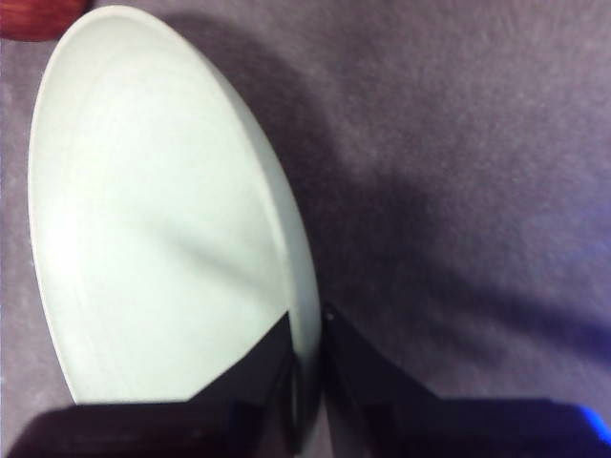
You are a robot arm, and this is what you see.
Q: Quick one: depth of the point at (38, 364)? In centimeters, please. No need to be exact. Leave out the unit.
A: 30
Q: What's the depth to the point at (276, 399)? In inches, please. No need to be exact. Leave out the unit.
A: 3
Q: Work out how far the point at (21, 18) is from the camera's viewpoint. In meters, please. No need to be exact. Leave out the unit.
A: 0.19
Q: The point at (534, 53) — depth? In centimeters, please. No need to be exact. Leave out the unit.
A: 11
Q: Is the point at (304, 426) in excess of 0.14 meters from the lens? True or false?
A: false
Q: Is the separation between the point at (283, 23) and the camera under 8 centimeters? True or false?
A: false
